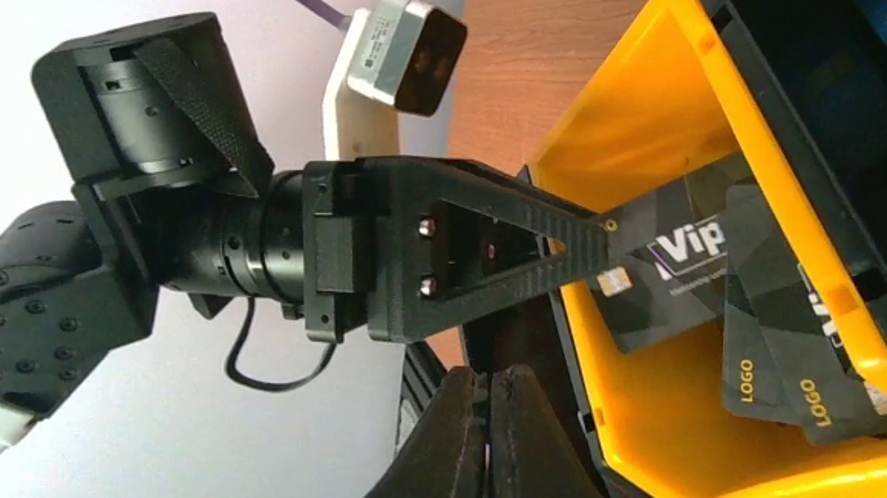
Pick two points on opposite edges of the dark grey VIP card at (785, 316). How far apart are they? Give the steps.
Actual size: about 8.1 cm
Edges: (723, 215), (858, 436)
Size in pixels = sqrt((858 - 723)^2 + (436 - 215)^2) = 259 px
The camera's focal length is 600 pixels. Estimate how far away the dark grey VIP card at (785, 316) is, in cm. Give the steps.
Distance = focal length * actual size / size in pixels = 600 * 8.1 / 259 = 18.8 cm
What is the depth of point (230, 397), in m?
0.657
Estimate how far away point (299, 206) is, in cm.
24.2
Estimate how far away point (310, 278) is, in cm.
21.0
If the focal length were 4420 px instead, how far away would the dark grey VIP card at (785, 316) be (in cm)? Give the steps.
Distance = focal length * actual size / size in pixels = 4420 * 8.1 / 259 = 138.2 cm
